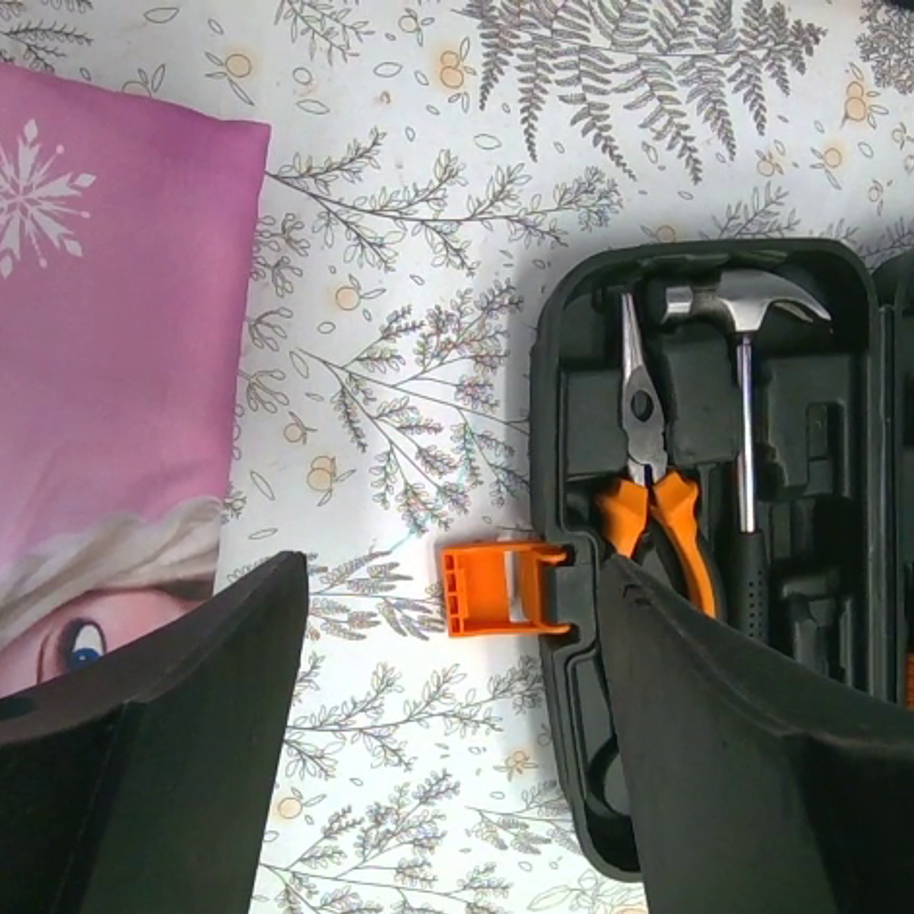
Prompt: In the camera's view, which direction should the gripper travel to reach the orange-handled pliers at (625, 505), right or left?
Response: right

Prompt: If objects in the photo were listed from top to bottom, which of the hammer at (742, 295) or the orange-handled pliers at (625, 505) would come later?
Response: the orange-handled pliers

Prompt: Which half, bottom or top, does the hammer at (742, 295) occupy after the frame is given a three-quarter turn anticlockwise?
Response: bottom

